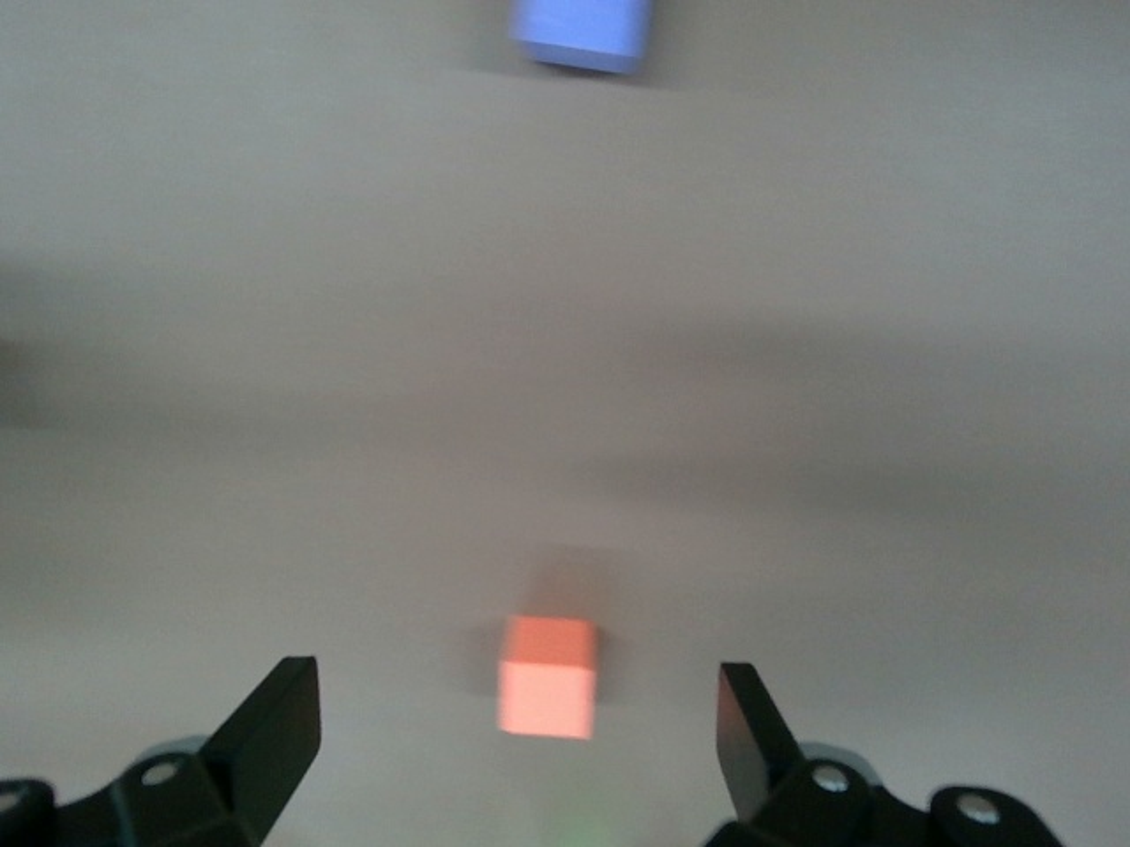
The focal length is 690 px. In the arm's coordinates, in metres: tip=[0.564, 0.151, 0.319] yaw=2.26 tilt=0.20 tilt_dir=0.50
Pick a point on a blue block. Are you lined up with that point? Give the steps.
Blue block: at (578, 34)
Where the gripper would land: (565, 367)
Error right in the image ≈ 0.011 m
Error up in the image ≈ 0.192 m
Image right, in the arm's axes = (cos(yaw), sin(yaw)) = (cos(2.26), sin(2.26)) = (-0.636, 0.772)
Image up, in the arm's axes = (-sin(yaw), cos(yaw)) = (-0.772, -0.636)
Move = error right × image right + error up × image up = 0.011 × (-0.636, 0.772) + 0.192 × (-0.772, -0.636) = (-0.155, -0.114) m
Target = tip + move = (0.564, 0.151) + (-0.155, -0.114) = (0.409, 0.037) m
Distance to move = √((-0.155)² + (-0.114)²) = 0.192 m
Lined up (within 0.02 m)? 0.192 ≥ 0.02, so no
